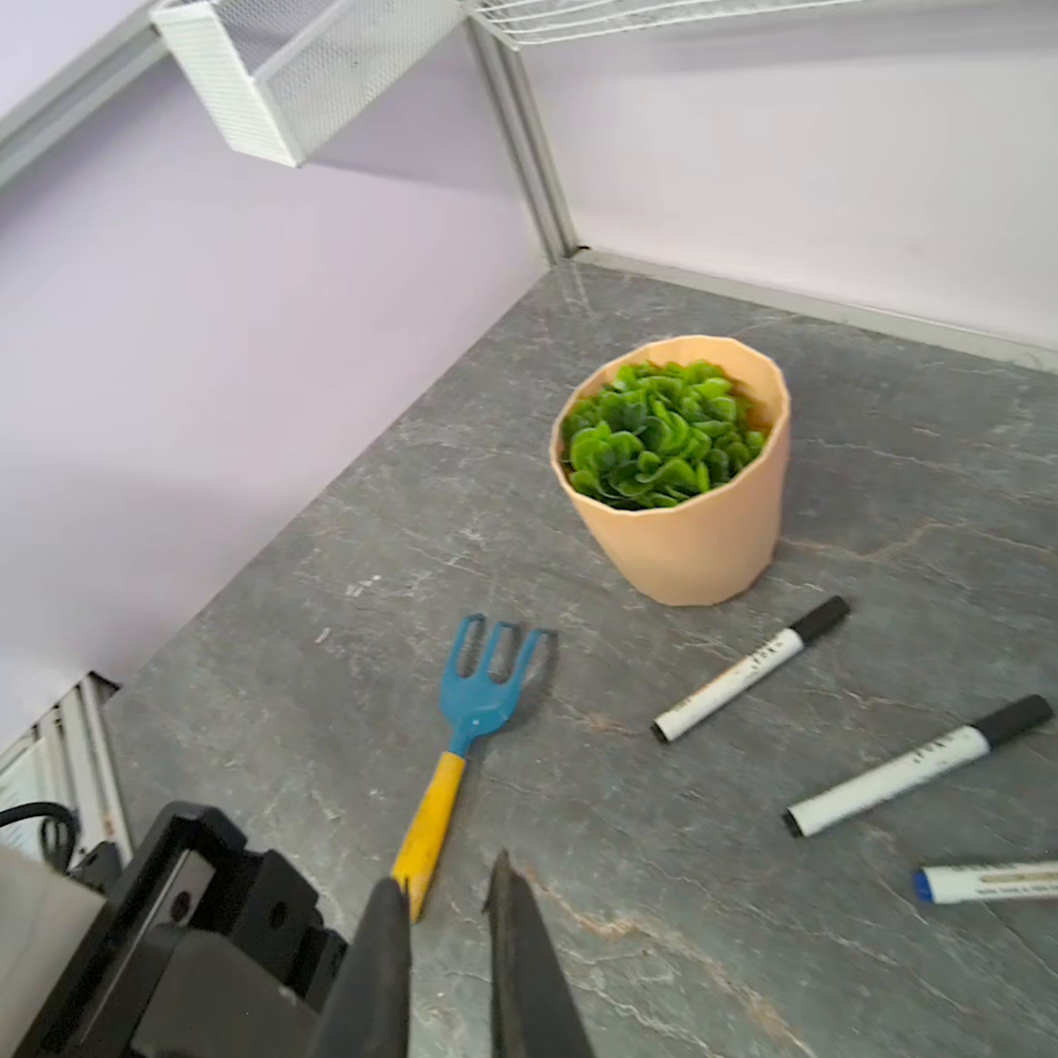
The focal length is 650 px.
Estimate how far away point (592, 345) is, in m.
0.656
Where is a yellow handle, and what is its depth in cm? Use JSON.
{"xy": [424, 842], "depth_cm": 41.9}
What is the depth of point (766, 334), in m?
0.558
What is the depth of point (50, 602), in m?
0.658
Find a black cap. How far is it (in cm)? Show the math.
Location: (1023, 714)
Endpoints: (983, 735), (1047, 703)
Apparent size = √((1047 - 983)² + (735 - 703)²) = 72 px
True size ≈ 3.4 cm
Distance from the camera = focal length · true size / apparent size = 650 · 3.4 / 72 = 30.7 cm
